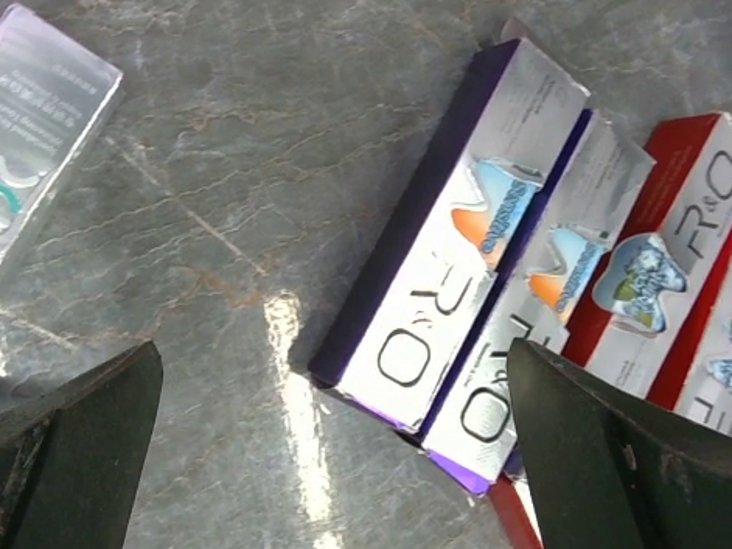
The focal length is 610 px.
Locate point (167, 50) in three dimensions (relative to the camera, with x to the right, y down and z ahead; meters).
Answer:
(-0.088, -0.099, 0.265)

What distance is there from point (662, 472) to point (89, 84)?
22.0 centimetres

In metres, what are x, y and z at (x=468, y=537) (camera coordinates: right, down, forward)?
(0.057, 0.146, 0.337)

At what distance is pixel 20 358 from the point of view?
0.811 feet

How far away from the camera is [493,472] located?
29.3 cm

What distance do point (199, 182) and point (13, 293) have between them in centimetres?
9.1

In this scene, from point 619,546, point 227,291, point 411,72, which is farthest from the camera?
point 411,72

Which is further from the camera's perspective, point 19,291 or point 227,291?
point 227,291

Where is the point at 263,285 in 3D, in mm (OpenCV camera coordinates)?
(-49, 5, 286)

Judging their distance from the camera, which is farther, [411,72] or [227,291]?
[411,72]

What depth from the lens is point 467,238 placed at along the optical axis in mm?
284

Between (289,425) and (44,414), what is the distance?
20.6 centimetres

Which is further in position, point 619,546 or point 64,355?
point 64,355

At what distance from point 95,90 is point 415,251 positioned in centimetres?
14.4

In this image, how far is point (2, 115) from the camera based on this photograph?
209 millimetres

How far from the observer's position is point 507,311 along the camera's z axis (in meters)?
0.291

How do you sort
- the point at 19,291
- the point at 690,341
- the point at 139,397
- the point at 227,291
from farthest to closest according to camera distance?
the point at 690,341, the point at 227,291, the point at 19,291, the point at 139,397

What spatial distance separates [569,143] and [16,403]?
10.98 inches

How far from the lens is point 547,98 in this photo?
0.973ft

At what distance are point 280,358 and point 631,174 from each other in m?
0.200

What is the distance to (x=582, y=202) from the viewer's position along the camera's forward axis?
30.5 cm

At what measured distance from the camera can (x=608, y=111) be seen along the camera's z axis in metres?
0.363

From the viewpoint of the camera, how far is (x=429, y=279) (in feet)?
0.906
